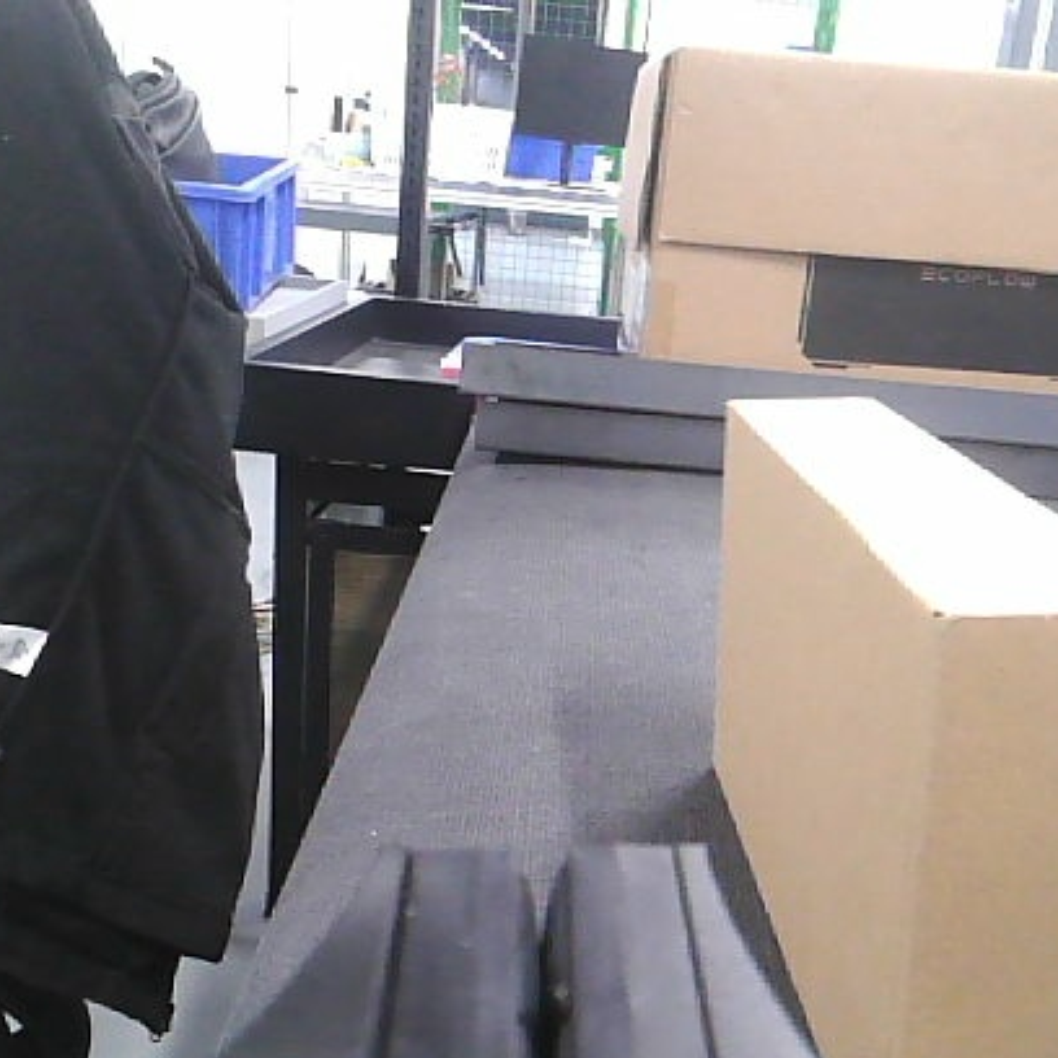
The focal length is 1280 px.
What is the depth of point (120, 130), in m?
0.818
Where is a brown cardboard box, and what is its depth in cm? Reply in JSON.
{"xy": [1046, 232], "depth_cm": 91.2}
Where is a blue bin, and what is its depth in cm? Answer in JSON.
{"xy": [245, 213], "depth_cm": 157.2}
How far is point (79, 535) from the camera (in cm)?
79.5
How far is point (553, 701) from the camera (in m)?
0.560
